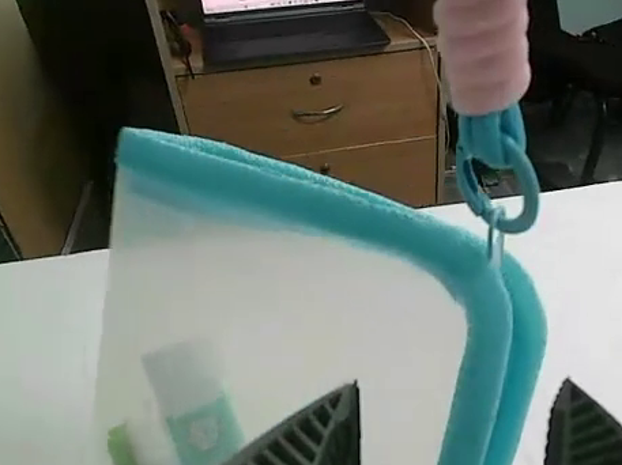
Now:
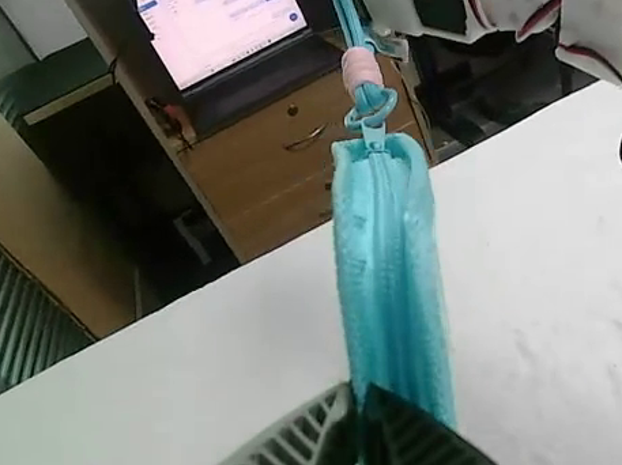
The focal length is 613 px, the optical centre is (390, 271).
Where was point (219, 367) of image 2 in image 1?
[111, 369]
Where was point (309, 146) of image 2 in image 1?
[319, 122]
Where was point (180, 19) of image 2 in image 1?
out of view
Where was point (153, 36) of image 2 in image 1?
out of view
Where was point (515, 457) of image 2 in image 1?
out of view
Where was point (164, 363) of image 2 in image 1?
[46, 333]
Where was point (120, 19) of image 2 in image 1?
out of view
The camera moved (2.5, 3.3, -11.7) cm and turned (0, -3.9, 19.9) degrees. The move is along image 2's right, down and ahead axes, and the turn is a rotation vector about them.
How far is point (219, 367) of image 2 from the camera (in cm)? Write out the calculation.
Same point in image 1: (111, 369)
Lens distortion: small
With the camera's turn undone = (111, 369) rotated by (0, 3.9, -19.9) degrees = (207, 446)
Disparity in y = 446 - 367 = 79 px
Pixels from centre = 446 - 271 = 175 px
Depth = (focal length * move down - pixels from centre * move ahead) / disparity = (613 * 3.3 - 175 * (-11.7)) / 79 = (2022.9 - (-2047.5)) / 79 = 4070.4 / 79 = 51.5 cm
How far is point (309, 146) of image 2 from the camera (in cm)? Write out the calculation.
Same point in image 1: (319, 122)
Lens distortion: small
With the camera's turn undone = (319, 122) rotated by (0, 3.9, -19.9) degrees = (314, 149)
Disparity in x = 314 - 309 = 5 px, too small to triangulate
Estimated depth ~ 155.1 cm
